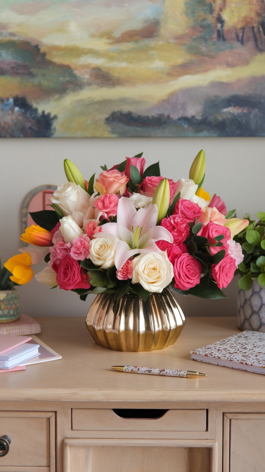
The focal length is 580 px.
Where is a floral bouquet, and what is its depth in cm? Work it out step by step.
Position in the image: (133, 234)
Opposite edges: (22, 237), (246, 224)
Size in the image = √((246 − 22)² + (237 − 224)²) = 224 px
Actual size ≈ 35.2 cm
Depth = focal length × actual size ÷ size in the image = 580 × 35.2 ÷ 224 = 91.1 cm
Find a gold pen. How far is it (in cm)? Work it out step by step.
Position in the image: (157, 372)
Opposite edges: (110, 367), (206, 376)
Size in the image = √((206 − 110)² + (376 − 367)²) = 96 px
Actual size ≈ 14.1 cm
Depth = focal length × actual size ÷ size in the image = 580 × 14.1 ÷ 96 = 85.2 cm
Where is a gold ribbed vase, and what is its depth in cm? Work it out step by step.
Position in the image: (135, 321)
Opposite edges: (85, 322), (184, 319)
Size in the image = √((184 − 85)² + (322 − 319)²) = 99 px
Actual size ≈ 16.1 cm
Depth = focal length × actual size ÷ size in the image = 580 × 16.1 ÷ 99 = 94.3 cm
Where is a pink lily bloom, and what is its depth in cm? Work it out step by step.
Position in the image: (134, 231)
Opposite edges: (97, 237), (156, 220)
Size in the image = √((156 − 97)² + (237 − 220)²) = 61 px
Actual size ≈ 9.6 cm
Depth = focal length × actual size ÷ size in the image = 580 × 9.6 ÷ 61 = 91.3 cm
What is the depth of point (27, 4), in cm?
121.4
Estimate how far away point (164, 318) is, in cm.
95.0
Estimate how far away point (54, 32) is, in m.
1.217
